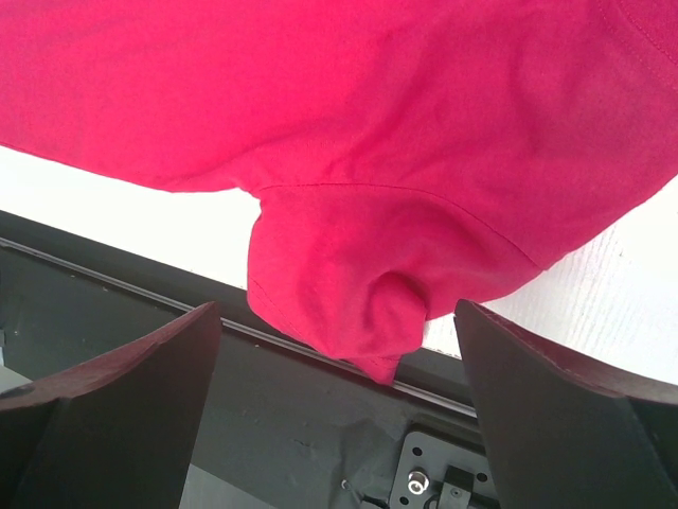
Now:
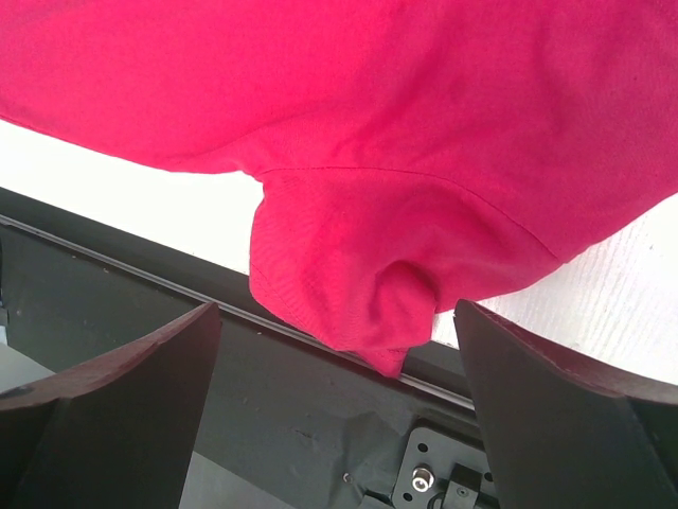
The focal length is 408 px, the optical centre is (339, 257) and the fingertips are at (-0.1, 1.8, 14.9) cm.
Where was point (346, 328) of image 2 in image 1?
[341, 336]
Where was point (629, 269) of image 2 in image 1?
[602, 275]
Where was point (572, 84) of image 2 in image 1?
[544, 106]
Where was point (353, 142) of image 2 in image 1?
[345, 160]
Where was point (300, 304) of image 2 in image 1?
[296, 314]
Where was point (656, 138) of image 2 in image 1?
[621, 154]
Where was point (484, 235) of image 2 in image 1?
[470, 246]
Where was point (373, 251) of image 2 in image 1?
[366, 263]
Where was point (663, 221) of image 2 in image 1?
[631, 229]
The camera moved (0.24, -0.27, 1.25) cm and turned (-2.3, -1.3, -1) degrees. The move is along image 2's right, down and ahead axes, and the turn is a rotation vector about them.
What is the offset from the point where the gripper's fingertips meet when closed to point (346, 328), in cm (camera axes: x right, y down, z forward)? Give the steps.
Match in image 1: (341, 336)
Lens distortion: small
Without the rotation = (341, 336) rotated by (2.3, 1.3, 1) degrees = (349, 319)
Parallax in y = 319 - 328 = -9 px, too small to triangulate
Depth ≈ 24.2 cm
Right of the camera = (x - centre x) · depth / focal length = (346 - 339) · 24.2 / 408 = 0.4 cm
Down from the camera = (y - centre y) · depth / focal length = (328 - 257) · 24.2 / 408 = 4.2 cm
Offset = (right, down, depth) - fingertips = (0.4, 4.2, 24.2) - (-0.1, 1.8, 14.9) = (0.5, 2.4, 9.3) cm
Between the fingers? no
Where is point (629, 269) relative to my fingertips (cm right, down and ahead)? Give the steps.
Match in image 1: (602, 275)
Lens distortion: too large to triangulate
Depth ≈ 19.1 cm
Right of the camera ≈ 13.9 cm
Down from the camera ≈ 0.6 cm
Offset = (right, down, depth) - fingertips = (13.9, 0.6, 19.1) - (-0.1, 1.8, 14.9) = (14.0, -1.2, 4.2) cm
Between the fingers? no
